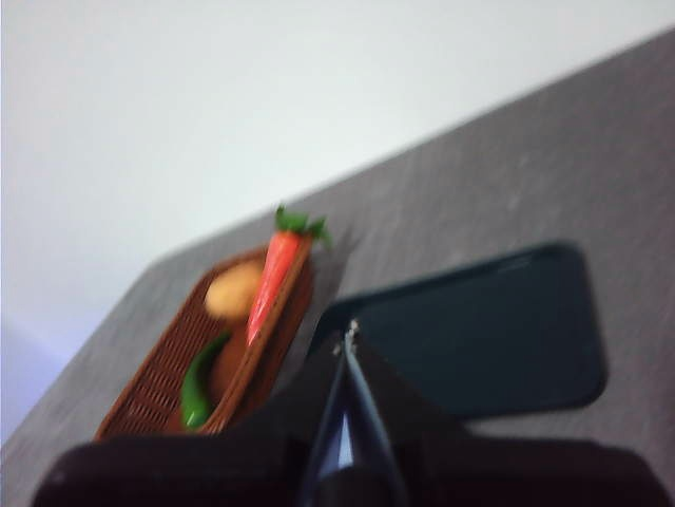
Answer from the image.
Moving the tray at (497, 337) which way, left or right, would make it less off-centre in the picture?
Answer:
left
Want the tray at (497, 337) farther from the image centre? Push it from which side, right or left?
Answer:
left
